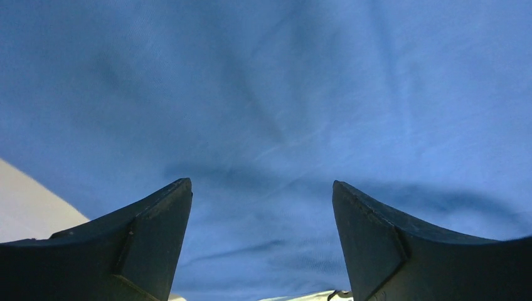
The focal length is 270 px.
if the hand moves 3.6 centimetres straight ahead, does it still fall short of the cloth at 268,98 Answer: Yes.
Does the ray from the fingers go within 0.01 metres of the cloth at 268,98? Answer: No.
